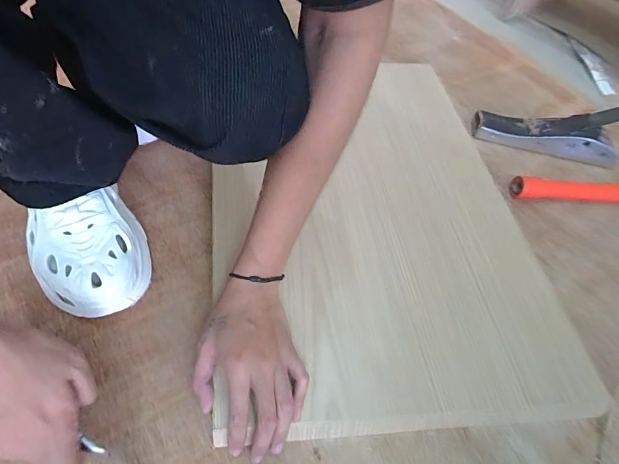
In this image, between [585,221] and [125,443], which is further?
[585,221]

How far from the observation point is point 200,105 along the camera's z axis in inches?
8.36

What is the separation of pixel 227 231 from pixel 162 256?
0.082m

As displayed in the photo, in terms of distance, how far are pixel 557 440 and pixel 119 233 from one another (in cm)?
47.8

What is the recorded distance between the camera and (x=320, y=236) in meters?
0.449

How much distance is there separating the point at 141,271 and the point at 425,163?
0.402 m

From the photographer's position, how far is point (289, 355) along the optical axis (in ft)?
1.137

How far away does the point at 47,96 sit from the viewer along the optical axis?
215mm

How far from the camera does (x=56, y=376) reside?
0.847ft

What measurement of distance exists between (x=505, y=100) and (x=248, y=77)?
0.626m

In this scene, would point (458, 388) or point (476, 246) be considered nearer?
point (458, 388)

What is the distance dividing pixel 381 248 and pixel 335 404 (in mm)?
181

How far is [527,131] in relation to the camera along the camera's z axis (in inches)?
24.33

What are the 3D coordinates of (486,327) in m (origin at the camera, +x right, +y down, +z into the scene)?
(0.180, 0.099, 0.418)

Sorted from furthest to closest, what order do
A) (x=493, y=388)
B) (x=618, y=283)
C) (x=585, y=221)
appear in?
(x=585, y=221) → (x=618, y=283) → (x=493, y=388)

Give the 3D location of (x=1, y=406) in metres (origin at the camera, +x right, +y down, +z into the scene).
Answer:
(-0.215, 0.122, 0.236)

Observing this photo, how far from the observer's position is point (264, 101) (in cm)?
22.7

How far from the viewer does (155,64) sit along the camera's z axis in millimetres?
211

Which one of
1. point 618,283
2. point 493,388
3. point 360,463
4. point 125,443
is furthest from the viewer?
point 618,283

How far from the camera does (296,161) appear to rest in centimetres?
28.1

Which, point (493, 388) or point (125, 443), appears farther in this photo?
point (493, 388)

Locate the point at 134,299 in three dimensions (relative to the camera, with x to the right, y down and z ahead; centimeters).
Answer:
(-18.4, 7.0, 37.1)

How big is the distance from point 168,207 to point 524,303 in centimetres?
42.4
